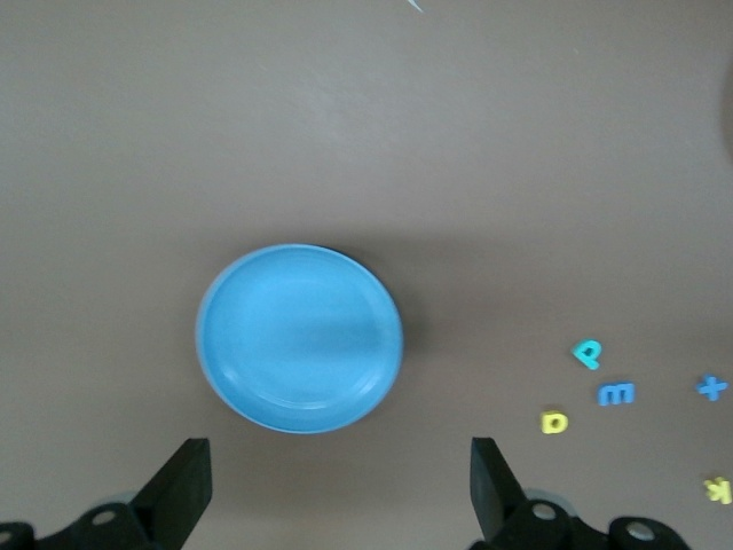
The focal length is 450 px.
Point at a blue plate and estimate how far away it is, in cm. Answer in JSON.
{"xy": [299, 329], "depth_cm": 45.0}
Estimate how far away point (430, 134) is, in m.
0.41
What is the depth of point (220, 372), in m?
0.44
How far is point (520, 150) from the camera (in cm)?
41.6
